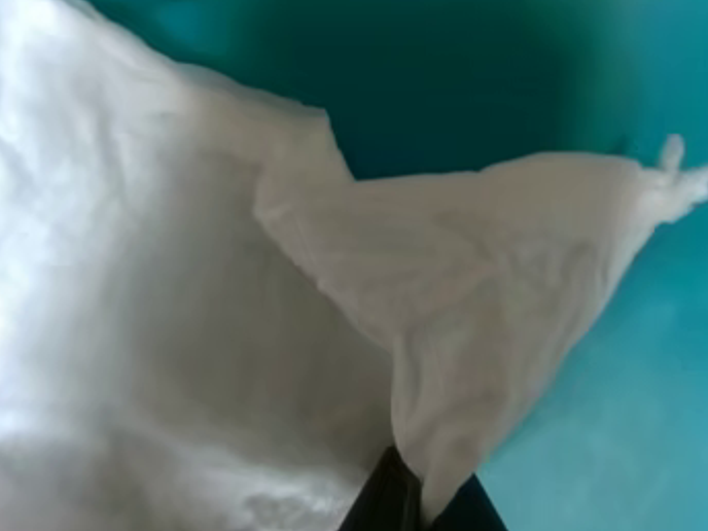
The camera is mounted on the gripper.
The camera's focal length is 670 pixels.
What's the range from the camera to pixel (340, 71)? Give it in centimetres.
Around 9.8cm
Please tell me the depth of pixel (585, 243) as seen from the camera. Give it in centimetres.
Around 9.0cm
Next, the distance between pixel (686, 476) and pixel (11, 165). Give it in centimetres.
Around 11.5cm
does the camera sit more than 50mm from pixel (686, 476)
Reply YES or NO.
YES
